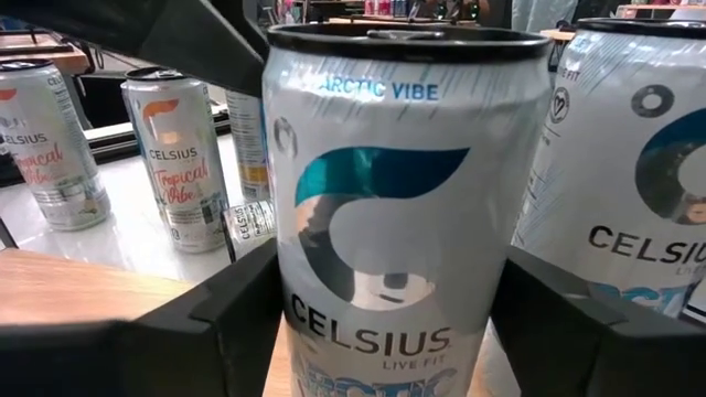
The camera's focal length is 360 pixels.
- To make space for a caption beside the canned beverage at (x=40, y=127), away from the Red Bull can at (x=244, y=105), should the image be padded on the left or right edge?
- left
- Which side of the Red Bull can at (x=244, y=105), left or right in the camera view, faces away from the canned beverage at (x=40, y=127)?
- right
